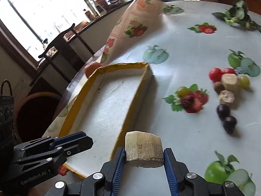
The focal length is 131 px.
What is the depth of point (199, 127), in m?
0.213
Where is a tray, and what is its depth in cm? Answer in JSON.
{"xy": [138, 90], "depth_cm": 26.3}
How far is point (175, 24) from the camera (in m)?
0.359
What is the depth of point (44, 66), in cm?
90.1
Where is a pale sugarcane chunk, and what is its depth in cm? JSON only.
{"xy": [144, 149], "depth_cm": 11.2}
